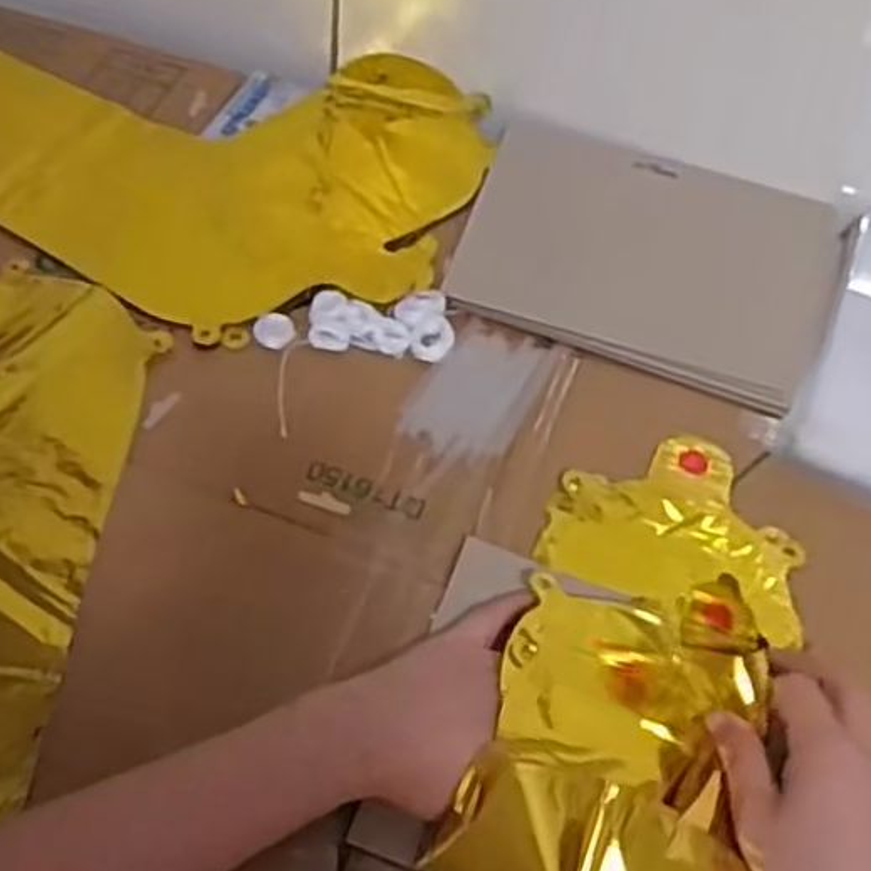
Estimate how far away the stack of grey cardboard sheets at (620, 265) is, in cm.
63.4
